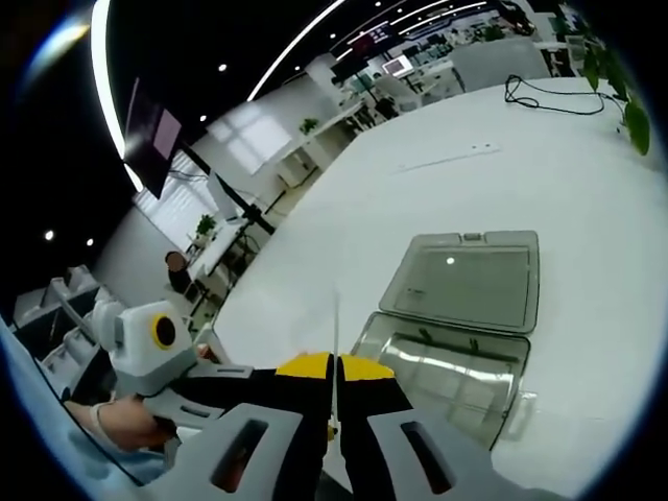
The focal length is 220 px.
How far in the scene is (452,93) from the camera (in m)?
1.568

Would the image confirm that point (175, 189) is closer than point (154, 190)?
No

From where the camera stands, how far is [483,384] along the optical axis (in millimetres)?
138

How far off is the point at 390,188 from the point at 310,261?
245mm

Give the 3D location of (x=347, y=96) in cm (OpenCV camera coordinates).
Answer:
(22.0, -294.0, 331.1)

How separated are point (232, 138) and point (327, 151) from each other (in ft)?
8.269

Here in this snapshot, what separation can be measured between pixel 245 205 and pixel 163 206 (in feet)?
14.252

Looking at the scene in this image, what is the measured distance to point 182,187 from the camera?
3821mm

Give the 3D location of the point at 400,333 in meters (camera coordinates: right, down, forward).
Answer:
(0.074, 0.089, 0.234)

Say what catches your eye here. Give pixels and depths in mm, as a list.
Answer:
- box [449,378]: 165 mm

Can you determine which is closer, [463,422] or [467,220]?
[463,422]

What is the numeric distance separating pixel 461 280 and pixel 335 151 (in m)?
3.902

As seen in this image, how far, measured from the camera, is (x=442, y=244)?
247 millimetres

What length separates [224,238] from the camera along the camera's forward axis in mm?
900

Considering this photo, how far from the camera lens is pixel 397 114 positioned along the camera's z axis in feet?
10.205

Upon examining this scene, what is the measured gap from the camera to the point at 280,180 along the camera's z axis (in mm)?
4890

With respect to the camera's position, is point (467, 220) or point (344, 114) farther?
point (344, 114)

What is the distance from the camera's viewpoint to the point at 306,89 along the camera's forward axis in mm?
4920
